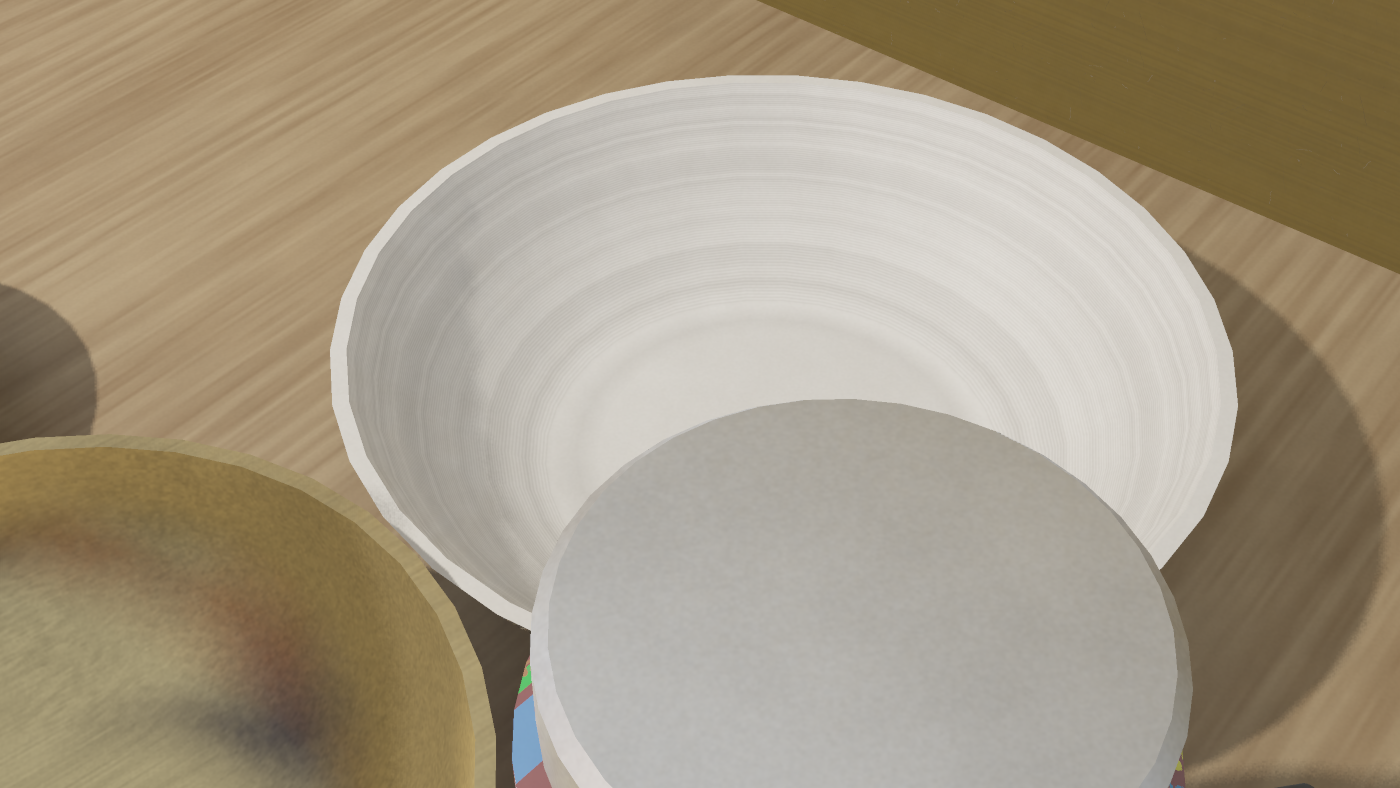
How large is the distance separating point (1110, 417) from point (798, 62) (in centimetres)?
16.3

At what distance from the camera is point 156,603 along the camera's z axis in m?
0.289

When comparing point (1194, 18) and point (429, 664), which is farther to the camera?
point (1194, 18)

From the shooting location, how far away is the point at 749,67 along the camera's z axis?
44.5 cm

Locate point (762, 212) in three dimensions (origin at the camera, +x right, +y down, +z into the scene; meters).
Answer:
(0.014, -0.041, 0.374)

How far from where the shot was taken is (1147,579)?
182 mm

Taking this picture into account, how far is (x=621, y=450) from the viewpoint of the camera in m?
0.337

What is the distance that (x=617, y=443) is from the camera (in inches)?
13.31

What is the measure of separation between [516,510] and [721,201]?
0.095 meters

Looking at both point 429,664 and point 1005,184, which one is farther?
point 1005,184

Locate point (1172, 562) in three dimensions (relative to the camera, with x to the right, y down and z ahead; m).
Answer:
(0.092, 0.033, 0.323)

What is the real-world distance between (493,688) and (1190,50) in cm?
26.3

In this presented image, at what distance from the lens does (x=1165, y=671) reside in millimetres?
173

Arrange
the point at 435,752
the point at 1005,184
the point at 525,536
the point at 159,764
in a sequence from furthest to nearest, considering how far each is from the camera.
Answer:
1. the point at 1005,184
2. the point at 525,536
3. the point at 159,764
4. the point at 435,752

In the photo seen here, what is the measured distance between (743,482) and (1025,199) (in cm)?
18.5

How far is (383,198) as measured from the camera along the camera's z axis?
0.402 m

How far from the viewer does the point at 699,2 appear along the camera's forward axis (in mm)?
468

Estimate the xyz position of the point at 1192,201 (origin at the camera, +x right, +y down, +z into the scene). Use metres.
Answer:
(0.120, -0.047, 0.405)

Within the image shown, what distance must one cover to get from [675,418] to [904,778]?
185 millimetres

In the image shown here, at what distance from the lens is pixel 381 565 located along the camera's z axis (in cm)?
26.8

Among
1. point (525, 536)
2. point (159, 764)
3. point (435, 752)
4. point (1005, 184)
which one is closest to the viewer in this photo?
point (435, 752)

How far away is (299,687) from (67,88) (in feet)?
0.732

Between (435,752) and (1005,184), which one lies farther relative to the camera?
(1005,184)
